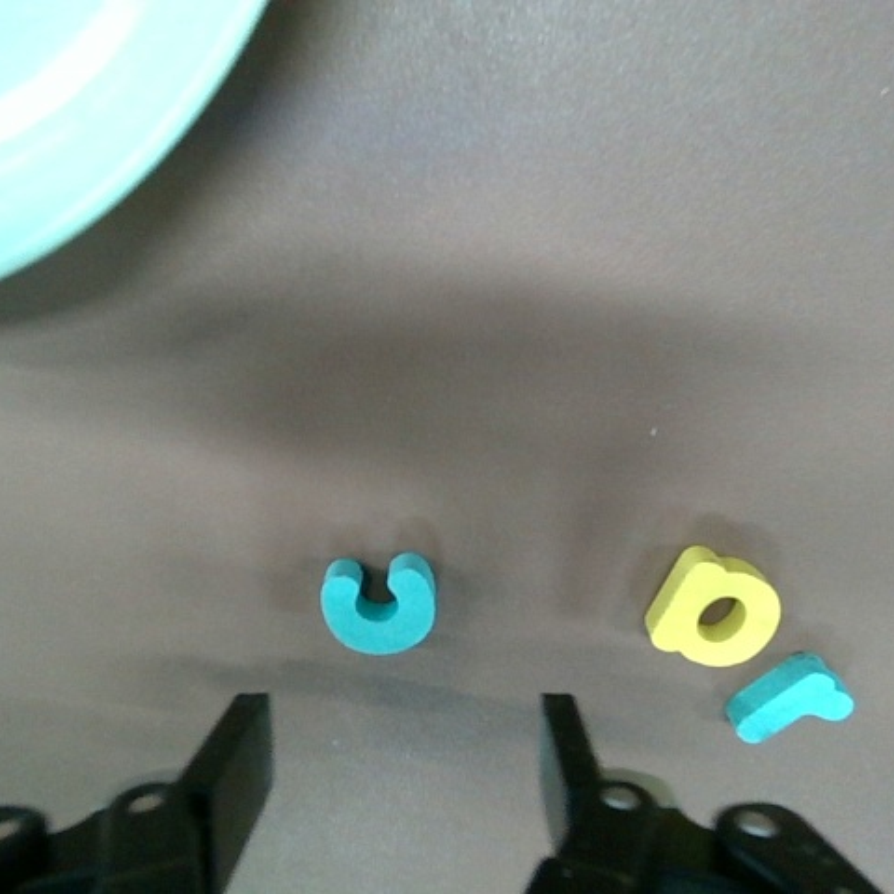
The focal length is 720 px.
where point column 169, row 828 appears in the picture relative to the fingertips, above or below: below
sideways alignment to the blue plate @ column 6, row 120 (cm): left 6
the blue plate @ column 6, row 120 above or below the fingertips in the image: above
